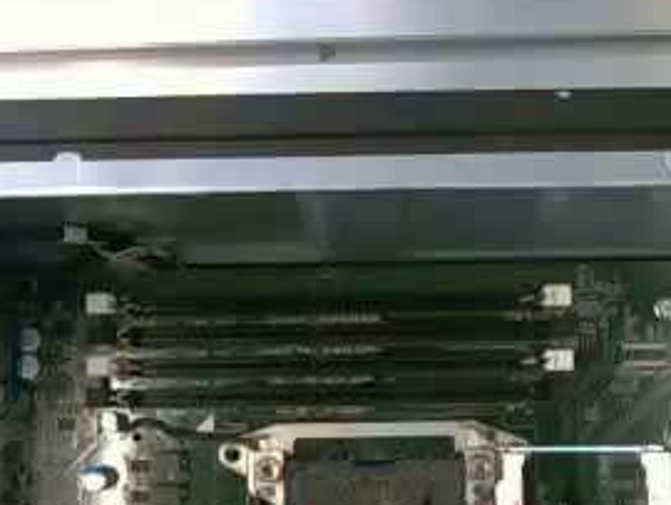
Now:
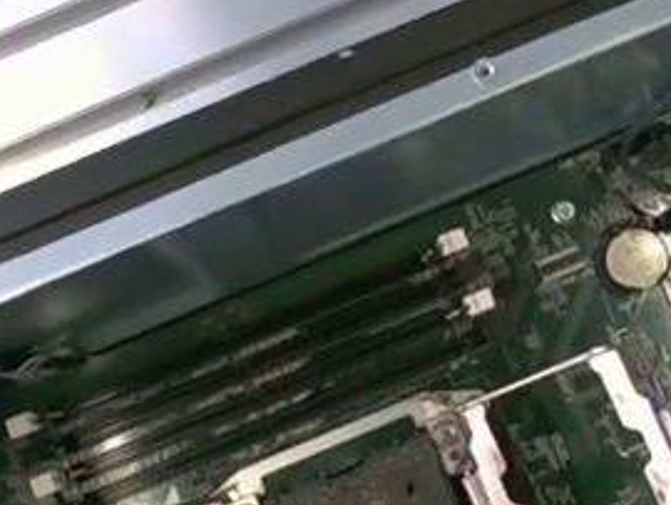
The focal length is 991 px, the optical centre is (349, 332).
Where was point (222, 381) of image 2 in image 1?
[293, 337]
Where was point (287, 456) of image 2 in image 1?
[325, 429]
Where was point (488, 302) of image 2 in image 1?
[567, 363]
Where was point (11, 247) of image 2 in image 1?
[195, 147]
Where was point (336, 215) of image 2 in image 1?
[466, 229]
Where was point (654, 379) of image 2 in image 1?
out of view
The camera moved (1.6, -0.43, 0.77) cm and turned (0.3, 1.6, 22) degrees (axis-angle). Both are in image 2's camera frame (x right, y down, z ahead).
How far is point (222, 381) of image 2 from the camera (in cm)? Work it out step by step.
In image 1: (293, 337)
Lens distortion: small
With the camera's turn undone = (293, 337) rotated by (-0.3, -1.6, -22) degrees = (273, 368)
Shift in x = 273 - 222 = 51 px
Pixels from centre = 273 - 349 = -76 px
Depth = (focal length * move right - pixels from centre * move ahead) / shift = (991 * 1.6 - (-76) * 0.77) / 51 = (1585.6 - (-58.52)) / 51 = 1644.12 / 51 = 32.2 cm
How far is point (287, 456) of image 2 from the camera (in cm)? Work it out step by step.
In image 1: (325, 429)
Lens distortion: small
With the camera's turn undone = (325, 429) rotated by (-0.3, -1.6, -22) degrees = (337, 441)
Shift in x = 337 - 287 = 50 px
Pixels from centre = 337 - 349 = -12 px
Depth = (focal length * move right - pixels from centre * move ahead) / shift = (991 * 1.6 - (-12) * 0.77) / 50 = (1585.6 - (-9.24)) / 50 = 1594.84 / 50 = 31.9 cm
